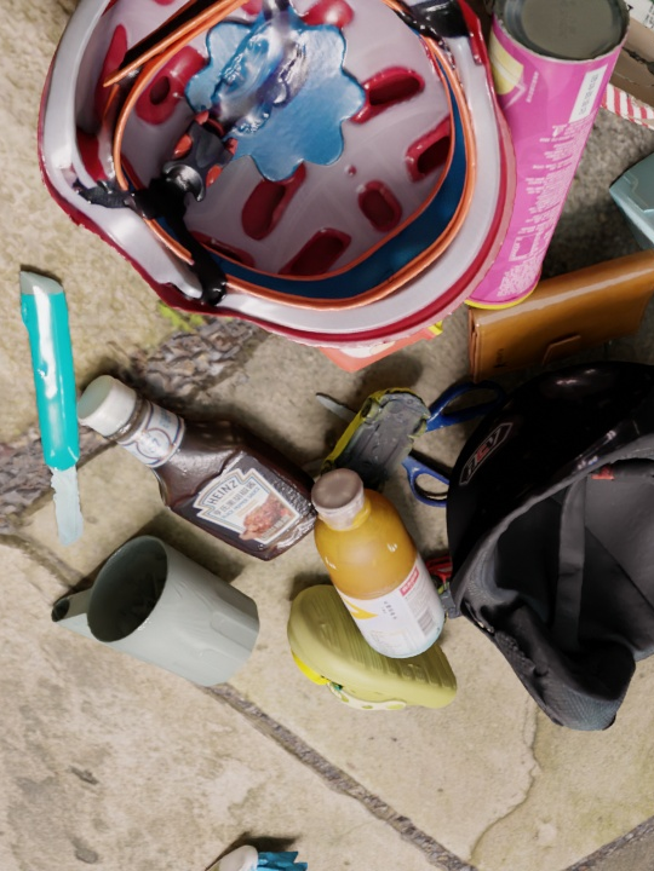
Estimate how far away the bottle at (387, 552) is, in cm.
82.3
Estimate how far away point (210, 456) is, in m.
0.754
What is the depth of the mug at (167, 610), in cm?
84.0
